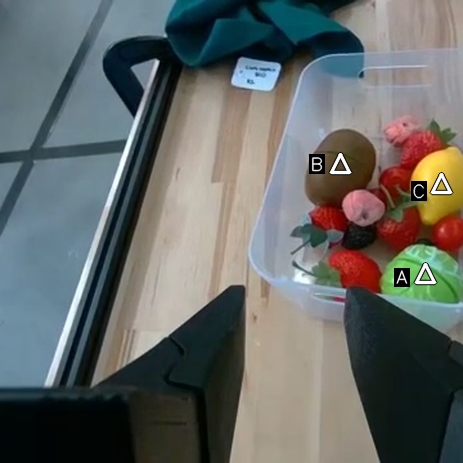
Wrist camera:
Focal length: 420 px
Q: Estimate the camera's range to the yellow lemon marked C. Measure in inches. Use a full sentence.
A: Measured from the camera, the yellow lemon marked C is 11.1 in away.
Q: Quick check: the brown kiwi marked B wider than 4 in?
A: No
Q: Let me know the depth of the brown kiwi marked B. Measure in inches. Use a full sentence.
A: Seen from the camera, the brown kiwi marked B lies at a depth of 12.2 in.
